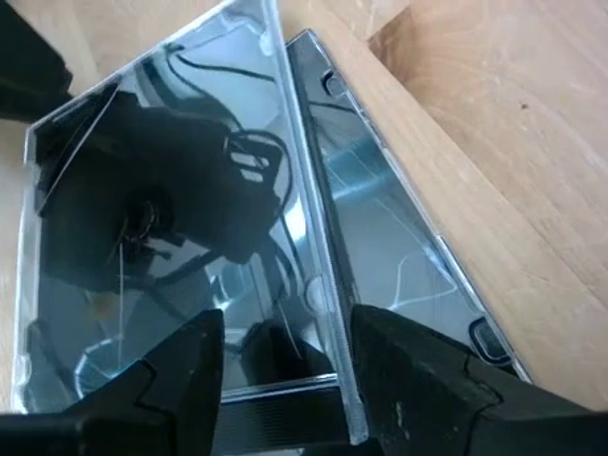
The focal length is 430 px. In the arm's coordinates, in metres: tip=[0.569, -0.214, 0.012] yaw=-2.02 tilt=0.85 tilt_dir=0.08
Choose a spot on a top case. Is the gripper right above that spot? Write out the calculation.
Top case: at (163, 225)
Where the gripper would land: (320, 332)
Offset right in the image ≈ -0.060 m
Offset up in the image ≈ 0.046 m
Image right, in the arm's axes = (cos(yaw), sin(yaw)) = (cos(-2.02), sin(-2.02)) = (-0.434, -0.901)
Image up, in the arm's axes = (-sin(yaw), cos(yaw)) = (0.901, -0.434)
Move = offset right × image right + offset up × image up = -0.060 × (-0.434, -0.901) + 0.046 × (0.901, -0.434) = (0.067, 0.034) m
Target = tip + move = (0.569, -0.214) + (0.067, 0.034) = (0.636, -0.180) m
Distance to move = √(0.067² + 0.034²) = 0.075 m
Lined up (within 0.02 m)? 0.075 ≥ 0.02, so no
